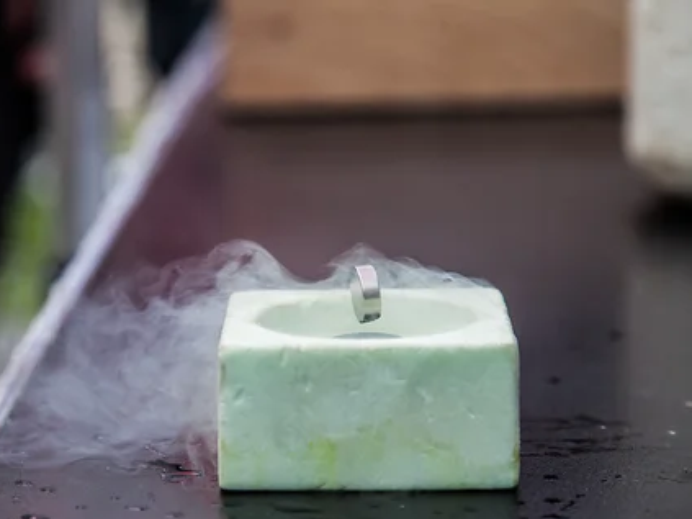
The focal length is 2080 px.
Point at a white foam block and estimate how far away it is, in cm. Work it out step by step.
Position in the image: (368, 393)
Endpoints: (221, 393), (516, 390)
Size in pixels = √((516 - 221)² + (393 - 390)²) = 295 px
True size ≈ 10.0 cm
Distance = focal length · true size / size in pixels = 2080 · 10.0 / 295 = 70.5 cm
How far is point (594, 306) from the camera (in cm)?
97.6
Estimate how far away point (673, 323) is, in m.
0.937
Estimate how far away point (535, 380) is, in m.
0.862
